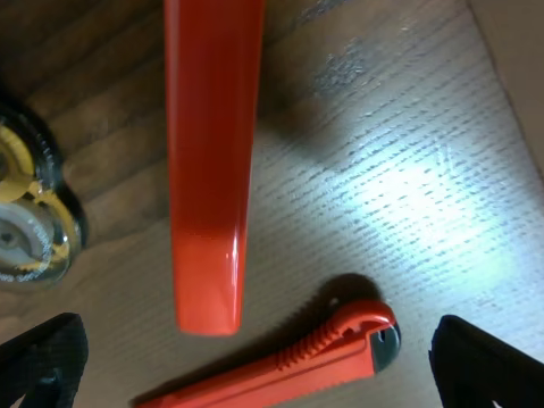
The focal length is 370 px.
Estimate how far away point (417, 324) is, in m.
0.166
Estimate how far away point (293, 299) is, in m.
0.159
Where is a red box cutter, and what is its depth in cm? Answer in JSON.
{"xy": [350, 349], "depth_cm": 15.2}
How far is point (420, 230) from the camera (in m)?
0.142
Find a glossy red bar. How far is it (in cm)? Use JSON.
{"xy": [214, 26], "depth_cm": 7.8}
